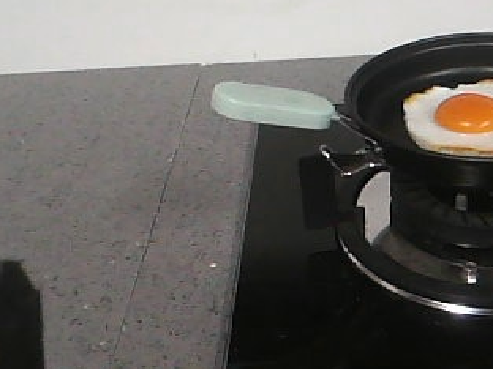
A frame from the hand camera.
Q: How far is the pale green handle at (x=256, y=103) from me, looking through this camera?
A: 38.7 cm.
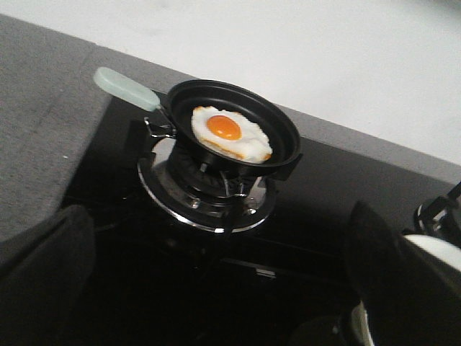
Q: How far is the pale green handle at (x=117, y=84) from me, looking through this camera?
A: 32.2 cm.
